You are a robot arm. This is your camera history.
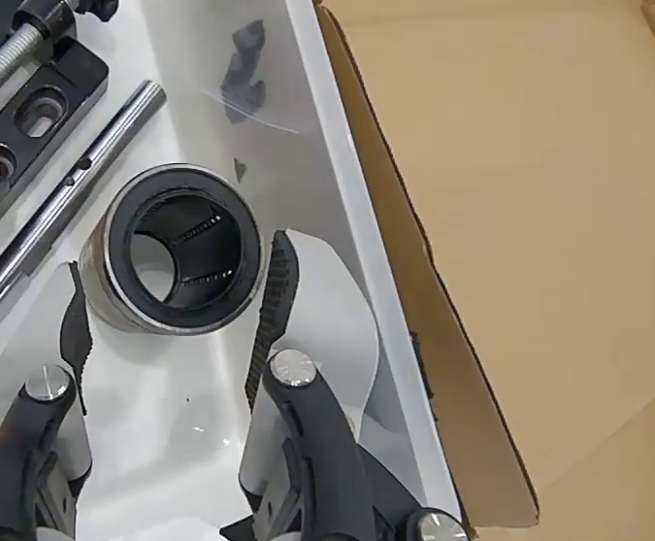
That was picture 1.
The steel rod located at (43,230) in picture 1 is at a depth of 16.4cm.
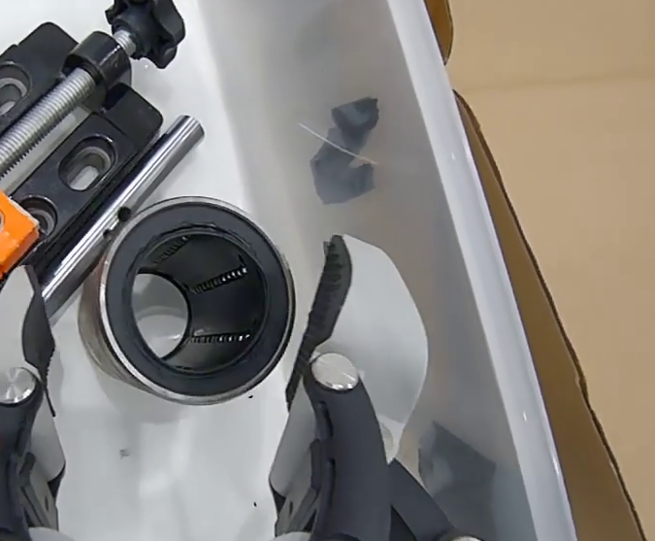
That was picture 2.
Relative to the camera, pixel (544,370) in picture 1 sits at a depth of 22.7cm.
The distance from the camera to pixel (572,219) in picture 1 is 26.2cm.
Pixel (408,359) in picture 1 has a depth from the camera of 13.8cm.
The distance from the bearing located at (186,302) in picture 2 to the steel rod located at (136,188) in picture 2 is 4.6cm.
